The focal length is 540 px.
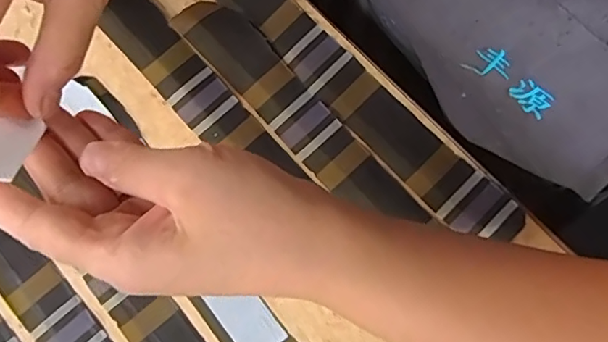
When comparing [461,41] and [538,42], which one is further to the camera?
[461,41]

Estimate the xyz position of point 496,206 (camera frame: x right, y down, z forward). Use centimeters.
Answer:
(11.5, 1.9, 32.3)

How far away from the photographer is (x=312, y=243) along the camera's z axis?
19.4cm

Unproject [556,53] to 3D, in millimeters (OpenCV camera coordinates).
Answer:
(97, -46, 201)

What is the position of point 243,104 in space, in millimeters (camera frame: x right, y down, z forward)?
(-38, -44, 342)

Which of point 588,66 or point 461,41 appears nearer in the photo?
point 588,66

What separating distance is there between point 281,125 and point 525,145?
15.0 cm

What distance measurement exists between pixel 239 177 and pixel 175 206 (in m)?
0.023

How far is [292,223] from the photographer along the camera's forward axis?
0.625 ft

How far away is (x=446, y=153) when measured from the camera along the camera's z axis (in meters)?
0.333

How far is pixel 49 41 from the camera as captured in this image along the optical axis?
20.6cm

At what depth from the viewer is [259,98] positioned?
34.1 centimetres

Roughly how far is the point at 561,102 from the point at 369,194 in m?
0.147

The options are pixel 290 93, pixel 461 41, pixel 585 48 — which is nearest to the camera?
pixel 585 48

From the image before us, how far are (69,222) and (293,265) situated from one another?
3.22 inches

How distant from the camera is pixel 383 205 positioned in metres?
0.337

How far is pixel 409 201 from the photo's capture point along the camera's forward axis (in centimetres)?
33.7

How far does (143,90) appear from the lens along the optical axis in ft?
1.131

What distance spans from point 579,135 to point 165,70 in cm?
24.5

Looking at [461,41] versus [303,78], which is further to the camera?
[303,78]

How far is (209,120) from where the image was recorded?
0.342 m

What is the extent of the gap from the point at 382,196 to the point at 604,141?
0.492 ft

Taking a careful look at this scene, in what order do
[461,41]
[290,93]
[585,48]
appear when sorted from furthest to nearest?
[290,93] → [461,41] → [585,48]
